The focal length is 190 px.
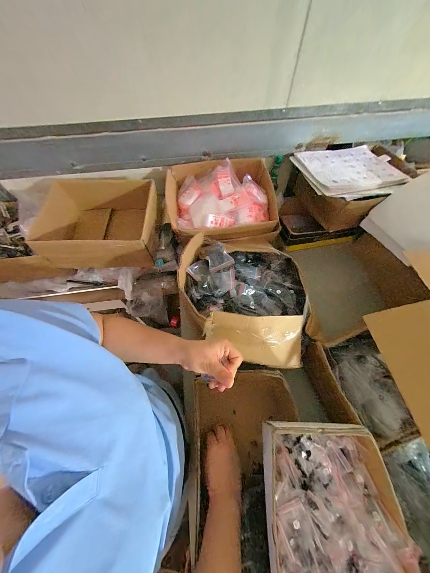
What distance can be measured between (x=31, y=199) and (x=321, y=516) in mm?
1155

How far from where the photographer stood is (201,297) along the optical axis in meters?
0.477

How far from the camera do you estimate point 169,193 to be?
2.107ft

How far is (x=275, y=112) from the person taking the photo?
56.8 cm

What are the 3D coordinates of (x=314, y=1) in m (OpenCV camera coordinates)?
(0.218, -0.628, 0.425)

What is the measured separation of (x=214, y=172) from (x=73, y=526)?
2.527 feet

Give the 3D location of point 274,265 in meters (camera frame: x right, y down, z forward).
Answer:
(0.176, -0.062, 0.577)

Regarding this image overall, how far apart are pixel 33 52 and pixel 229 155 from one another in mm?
481

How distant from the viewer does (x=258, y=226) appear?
0.600 metres

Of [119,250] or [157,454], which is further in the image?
[119,250]

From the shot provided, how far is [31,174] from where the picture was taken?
0.650 meters

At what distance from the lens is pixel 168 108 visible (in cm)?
54.4

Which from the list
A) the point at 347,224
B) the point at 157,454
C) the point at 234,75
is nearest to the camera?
the point at 157,454

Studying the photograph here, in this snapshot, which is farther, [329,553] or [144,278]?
[144,278]

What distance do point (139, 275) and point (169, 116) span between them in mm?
505

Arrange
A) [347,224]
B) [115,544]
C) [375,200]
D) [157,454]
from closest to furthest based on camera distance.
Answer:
[115,544] → [157,454] → [375,200] → [347,224]

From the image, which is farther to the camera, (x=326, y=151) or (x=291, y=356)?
(x=326, y=151)

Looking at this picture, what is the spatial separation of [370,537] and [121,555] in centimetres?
34.3

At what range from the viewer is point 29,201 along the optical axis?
71.6 centimetres

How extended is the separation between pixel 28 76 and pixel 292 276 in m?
0.749

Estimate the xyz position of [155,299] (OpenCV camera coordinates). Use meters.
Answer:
(-0.238, 0.053, 0.775)

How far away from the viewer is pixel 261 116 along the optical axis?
1.877 feet

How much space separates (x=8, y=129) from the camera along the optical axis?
21.64 inches
